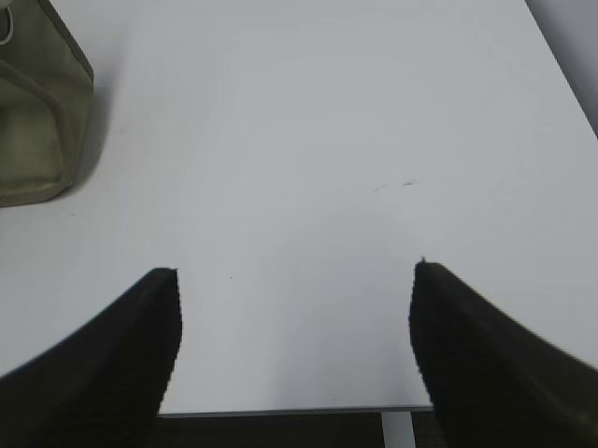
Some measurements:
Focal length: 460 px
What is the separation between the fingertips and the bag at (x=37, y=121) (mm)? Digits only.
351
